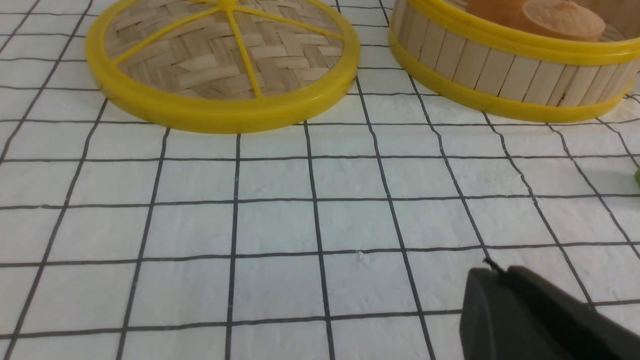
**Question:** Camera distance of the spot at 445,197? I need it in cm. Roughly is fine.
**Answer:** Estimated at 29 centimeters.

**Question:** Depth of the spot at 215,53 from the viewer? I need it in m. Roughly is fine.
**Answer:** Depth: 0.33 meters.

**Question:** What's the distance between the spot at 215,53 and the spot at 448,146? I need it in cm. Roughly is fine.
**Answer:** Somewhere around 18 centimeters.

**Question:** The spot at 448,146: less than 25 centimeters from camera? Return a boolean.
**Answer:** False

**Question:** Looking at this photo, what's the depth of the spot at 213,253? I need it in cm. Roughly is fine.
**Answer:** 24 centimeters or so.

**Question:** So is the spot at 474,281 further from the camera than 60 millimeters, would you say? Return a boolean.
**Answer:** True

